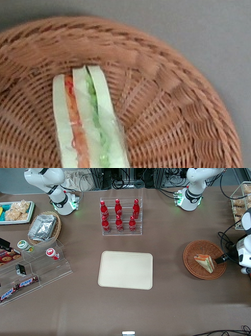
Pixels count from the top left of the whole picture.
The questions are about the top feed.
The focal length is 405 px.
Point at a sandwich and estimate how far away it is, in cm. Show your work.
Location: (92, 146)
Edges: (61, 157), (125, 146)
Size in pixels = √((125 − 61)² + (157 − 146)²) = 65 px
Actual size ≈ 5.2 cm
Distance = focal length × actual size / size in pixels = 405 × 5.2 / 65 = 32.4 cm
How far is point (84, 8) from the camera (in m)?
0.384
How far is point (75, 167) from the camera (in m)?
0.311
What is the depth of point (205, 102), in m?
0.343
